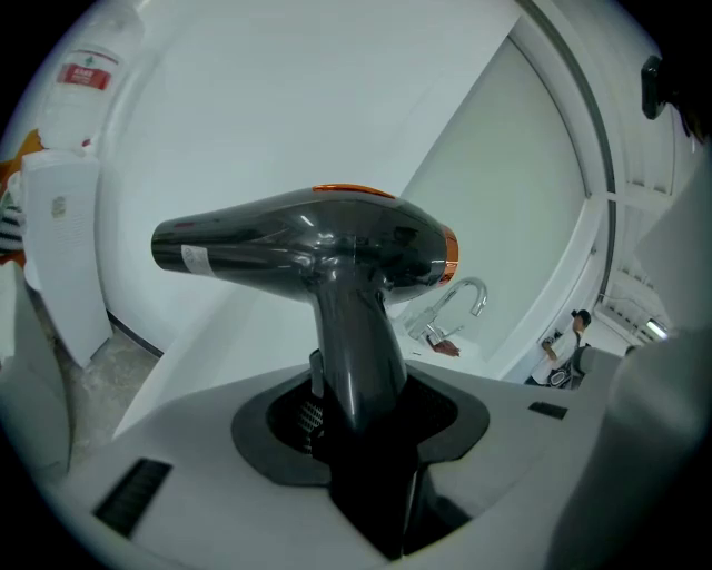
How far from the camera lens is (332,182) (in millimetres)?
345

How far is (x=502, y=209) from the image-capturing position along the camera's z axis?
600mm

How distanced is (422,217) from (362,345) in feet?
0.29

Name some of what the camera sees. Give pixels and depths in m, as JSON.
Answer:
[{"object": "hair dryer", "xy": [324, 257], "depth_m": 0.094}]

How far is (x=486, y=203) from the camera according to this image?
0.58m

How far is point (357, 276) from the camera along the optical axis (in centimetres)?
9.5

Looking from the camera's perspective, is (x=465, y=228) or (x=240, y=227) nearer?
(x=240, y=227)

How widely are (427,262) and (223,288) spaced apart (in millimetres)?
296

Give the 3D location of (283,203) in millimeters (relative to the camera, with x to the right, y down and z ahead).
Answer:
(-47, -50, 97)

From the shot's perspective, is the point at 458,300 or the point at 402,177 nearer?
the point at 402,177

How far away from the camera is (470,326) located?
90.6 cm

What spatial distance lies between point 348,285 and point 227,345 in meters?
0.21

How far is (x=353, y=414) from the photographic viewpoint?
72mm

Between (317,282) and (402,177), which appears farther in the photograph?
(402,177)

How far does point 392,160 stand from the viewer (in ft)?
1.13

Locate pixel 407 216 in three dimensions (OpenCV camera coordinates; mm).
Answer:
(33, -42, 102)

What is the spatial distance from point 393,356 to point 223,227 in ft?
0.45

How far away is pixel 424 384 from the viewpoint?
0.07 meters
